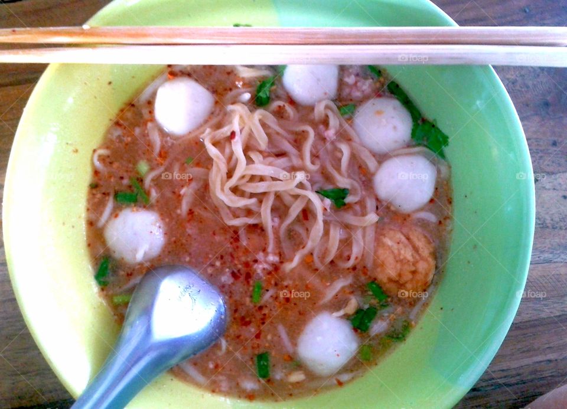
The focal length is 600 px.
Query: To pick up the soup, how wide is it across? [centimetres]
Result: 14.2 cm
